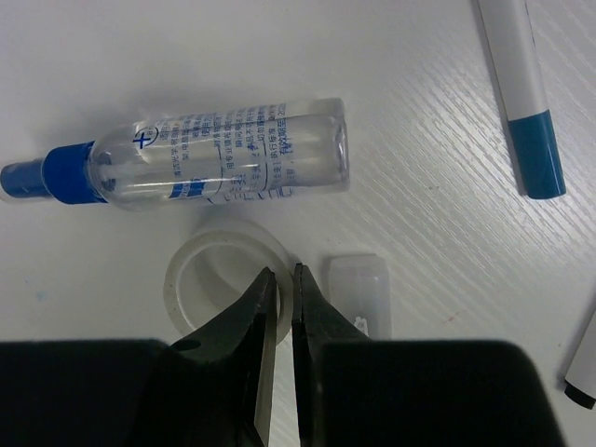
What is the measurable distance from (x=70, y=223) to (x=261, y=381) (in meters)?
0.123

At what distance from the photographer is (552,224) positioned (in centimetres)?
13.9

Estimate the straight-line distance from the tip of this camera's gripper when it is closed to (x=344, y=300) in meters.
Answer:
0.026

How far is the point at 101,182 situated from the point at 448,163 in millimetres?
125

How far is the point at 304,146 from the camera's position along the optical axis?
0.118 meters

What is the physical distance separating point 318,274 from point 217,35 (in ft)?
0.326

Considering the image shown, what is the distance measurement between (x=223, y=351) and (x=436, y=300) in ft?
0.353

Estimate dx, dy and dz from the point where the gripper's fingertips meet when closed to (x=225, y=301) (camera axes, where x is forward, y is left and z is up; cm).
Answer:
(0.6, 2.6, -1.2)

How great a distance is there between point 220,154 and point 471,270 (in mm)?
106

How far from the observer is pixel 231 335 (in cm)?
8.0

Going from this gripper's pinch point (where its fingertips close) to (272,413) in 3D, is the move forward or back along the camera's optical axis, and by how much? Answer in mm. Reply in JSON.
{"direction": "forward", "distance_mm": 19}

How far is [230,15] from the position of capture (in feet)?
0.438

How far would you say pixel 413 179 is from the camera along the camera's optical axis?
14.0 centimetres

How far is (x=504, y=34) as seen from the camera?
0.125 m

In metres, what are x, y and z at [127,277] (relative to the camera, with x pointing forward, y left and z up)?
(0.161, 0.076, -0.023)

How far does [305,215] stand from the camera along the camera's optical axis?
0.147 metres

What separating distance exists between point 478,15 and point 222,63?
0.304 ft

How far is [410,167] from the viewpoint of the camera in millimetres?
139

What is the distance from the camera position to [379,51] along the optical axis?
131 mm

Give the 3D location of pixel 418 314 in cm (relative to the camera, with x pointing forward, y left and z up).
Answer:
(15.2, -4.9, -3.6)

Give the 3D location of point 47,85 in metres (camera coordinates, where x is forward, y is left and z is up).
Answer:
(0.146, 0.101, 0.056)

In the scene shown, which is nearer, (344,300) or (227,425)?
(227,425)

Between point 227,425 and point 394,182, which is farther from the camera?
point 394,182

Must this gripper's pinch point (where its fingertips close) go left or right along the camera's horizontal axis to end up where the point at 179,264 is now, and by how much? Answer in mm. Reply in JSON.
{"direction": "left", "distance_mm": 42}

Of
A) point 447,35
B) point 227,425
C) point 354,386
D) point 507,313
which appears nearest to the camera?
point 354,386

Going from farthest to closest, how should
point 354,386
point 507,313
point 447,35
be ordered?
point 507,313 → point 447,35 → point 354,386

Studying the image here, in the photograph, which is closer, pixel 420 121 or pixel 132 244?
pixel 420 121
